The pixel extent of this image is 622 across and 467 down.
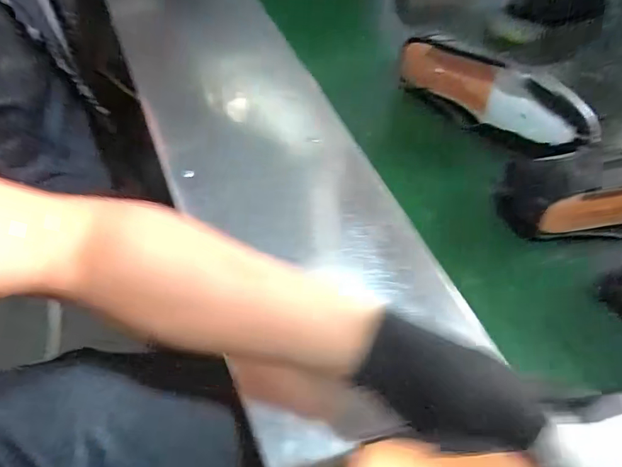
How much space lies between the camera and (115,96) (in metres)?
0.81

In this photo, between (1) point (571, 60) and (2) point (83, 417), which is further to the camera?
(1) point (571, 60)

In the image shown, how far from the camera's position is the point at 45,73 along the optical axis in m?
0.73

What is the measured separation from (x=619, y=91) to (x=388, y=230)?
24.88 inches

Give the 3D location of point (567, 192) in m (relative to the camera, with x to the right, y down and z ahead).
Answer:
(0.273, -0.044, 0.491)

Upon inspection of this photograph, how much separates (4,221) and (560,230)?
0.51 meters

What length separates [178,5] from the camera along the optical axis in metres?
1.05

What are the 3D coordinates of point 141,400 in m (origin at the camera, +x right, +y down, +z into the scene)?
(-0.154, 0.153, 0.432)

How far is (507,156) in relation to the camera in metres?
0.58

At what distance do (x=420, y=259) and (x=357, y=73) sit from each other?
47.6 centimetres

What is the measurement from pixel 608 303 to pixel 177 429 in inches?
16.90

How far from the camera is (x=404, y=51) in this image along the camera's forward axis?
660 mm

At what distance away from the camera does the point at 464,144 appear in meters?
0.62

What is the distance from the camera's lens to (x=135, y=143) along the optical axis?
2.762 feet

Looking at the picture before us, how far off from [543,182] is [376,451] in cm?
40.3

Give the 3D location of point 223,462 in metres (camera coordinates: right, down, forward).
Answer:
(-0.079, 0.210, 0.430)

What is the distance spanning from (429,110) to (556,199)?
0.766 feet

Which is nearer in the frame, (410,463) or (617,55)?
(410,463)

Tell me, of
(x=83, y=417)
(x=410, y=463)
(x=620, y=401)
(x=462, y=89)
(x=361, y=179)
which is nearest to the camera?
(x=410, y=463)

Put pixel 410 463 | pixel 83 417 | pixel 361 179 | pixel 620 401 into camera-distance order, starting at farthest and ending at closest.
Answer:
pixel 361 179
pixel 83 417
pixel 620 401
pixel 410 463

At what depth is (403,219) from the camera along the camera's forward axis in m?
0.50

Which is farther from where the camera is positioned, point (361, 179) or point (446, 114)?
point (446, 114)

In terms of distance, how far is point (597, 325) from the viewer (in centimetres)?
45.9
